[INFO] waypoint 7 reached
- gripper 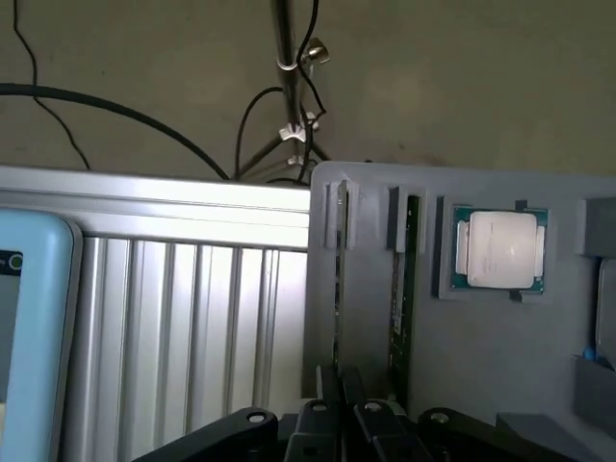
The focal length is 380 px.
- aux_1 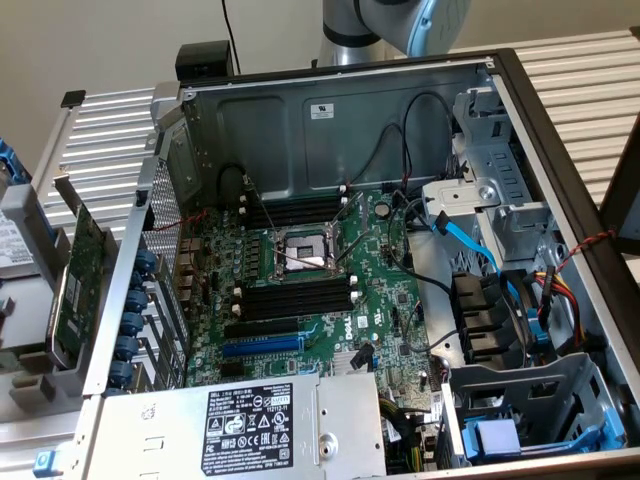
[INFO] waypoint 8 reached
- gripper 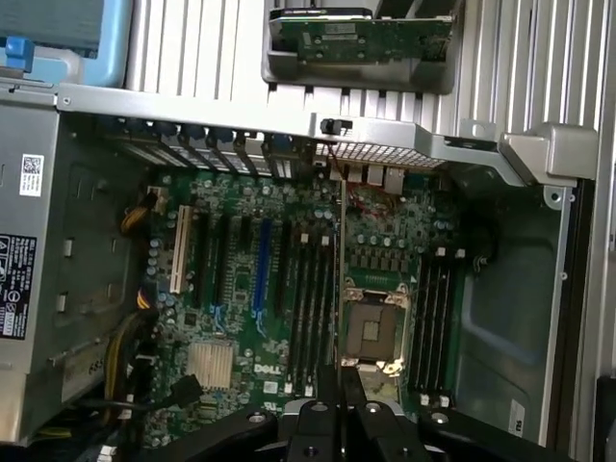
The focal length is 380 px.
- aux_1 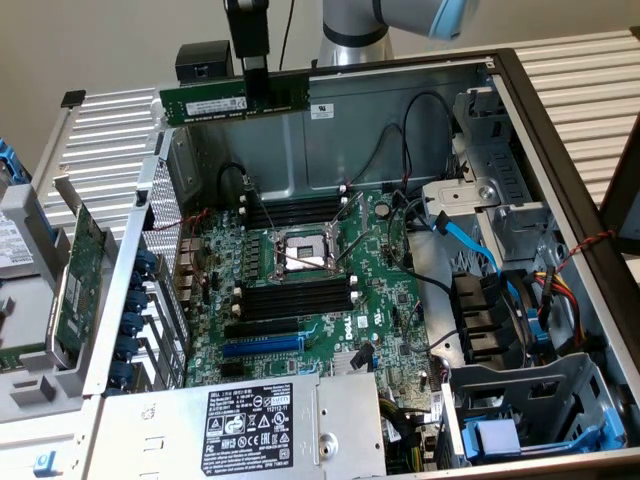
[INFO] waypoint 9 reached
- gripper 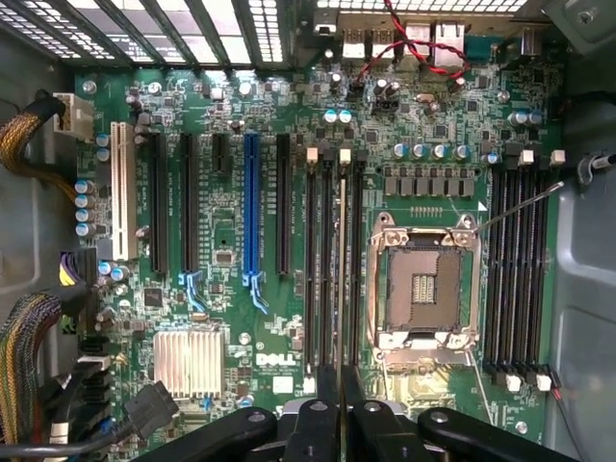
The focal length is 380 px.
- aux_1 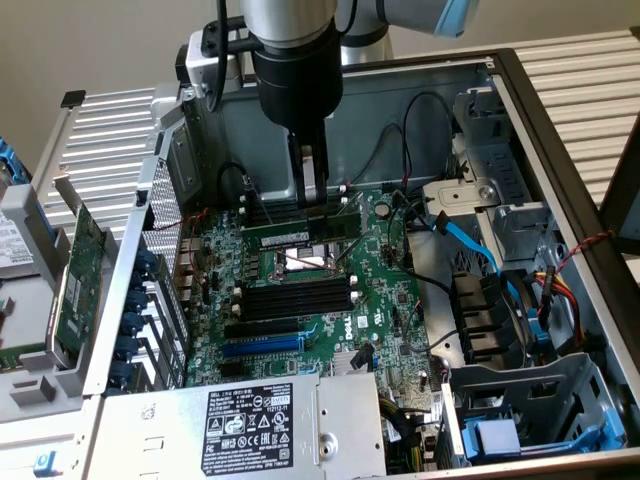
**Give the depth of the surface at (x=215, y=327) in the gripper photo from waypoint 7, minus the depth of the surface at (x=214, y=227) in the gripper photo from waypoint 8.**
-0.155 m

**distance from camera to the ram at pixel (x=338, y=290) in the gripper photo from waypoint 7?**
0.221 m

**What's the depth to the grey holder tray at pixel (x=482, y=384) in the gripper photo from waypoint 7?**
0.224 m

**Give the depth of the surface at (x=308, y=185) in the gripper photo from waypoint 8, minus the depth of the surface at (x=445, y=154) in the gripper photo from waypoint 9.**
0.135 m

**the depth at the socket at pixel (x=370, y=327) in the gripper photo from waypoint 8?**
0.384 m

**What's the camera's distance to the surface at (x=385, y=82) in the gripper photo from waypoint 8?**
0.404 m

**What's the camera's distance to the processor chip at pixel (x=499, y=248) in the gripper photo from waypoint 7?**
0.208 m

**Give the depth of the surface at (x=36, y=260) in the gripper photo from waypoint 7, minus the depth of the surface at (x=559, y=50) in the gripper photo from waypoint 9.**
-0.057 m

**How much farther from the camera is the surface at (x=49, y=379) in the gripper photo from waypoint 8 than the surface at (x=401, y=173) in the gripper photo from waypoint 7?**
0.036 m

